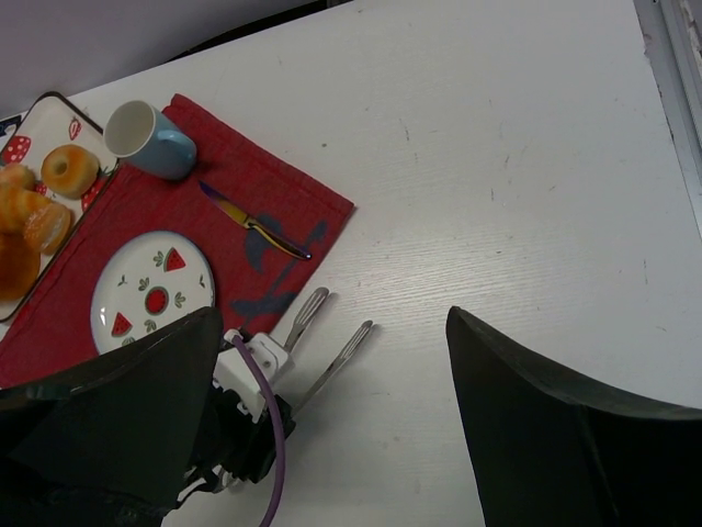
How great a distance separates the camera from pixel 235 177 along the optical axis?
597 millimetres

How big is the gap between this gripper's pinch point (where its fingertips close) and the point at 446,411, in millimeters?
357

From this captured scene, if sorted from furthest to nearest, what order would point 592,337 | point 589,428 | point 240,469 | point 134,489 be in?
point 592,337 → point 240,469 → point 134,489 → point 589,428

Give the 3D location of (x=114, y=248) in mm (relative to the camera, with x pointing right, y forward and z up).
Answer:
(-354, 638, 32)

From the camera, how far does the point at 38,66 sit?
2.319ft

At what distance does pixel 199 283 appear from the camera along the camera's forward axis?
57.8 centimetres

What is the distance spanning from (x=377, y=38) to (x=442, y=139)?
184 millimetres

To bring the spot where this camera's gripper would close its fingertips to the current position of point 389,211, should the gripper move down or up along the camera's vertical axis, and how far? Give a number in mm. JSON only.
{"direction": "up", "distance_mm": 88}

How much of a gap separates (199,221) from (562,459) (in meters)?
0.593

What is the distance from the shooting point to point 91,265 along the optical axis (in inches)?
25.37

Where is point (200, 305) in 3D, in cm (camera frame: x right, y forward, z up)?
(-20.1, 57.0, -4.7)

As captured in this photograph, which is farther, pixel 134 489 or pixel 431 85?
pixel 431 85

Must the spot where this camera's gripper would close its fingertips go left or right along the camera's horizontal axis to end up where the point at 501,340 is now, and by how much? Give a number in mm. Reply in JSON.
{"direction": "right", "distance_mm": 46}

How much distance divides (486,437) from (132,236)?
2.101ft

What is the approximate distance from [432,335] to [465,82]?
31.4cm

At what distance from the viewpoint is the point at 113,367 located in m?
0.089

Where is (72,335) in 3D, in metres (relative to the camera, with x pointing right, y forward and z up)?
(-0.413, 0.630, -0.097)

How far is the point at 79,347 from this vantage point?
62.3cm

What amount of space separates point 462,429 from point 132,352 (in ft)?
1.379

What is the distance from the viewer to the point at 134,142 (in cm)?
57.5

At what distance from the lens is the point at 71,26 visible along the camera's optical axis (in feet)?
2.121

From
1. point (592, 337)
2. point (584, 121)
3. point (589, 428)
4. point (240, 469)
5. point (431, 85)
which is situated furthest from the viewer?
point (431, 85)

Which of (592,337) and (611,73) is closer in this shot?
(592,337)

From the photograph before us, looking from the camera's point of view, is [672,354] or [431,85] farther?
[431,85]

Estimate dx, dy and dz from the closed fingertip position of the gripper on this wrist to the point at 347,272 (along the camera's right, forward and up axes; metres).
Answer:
(0.001, 0.379, 0.013)

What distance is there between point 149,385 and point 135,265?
589mm

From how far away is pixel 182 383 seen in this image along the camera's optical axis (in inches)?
4.51
